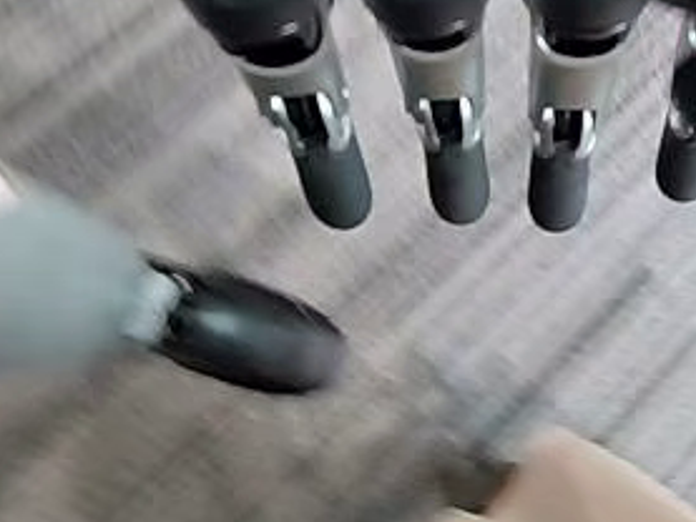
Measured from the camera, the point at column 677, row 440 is 575 millimeters away.
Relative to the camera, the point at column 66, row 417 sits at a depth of 576 millimeters.
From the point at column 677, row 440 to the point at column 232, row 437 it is 345 millimeters.
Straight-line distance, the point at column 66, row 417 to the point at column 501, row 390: 309 millimeters.
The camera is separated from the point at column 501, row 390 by 578 millimeters.
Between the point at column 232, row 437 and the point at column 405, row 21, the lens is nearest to the point at column 405, row 21.
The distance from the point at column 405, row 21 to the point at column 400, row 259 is 462 millimeters.
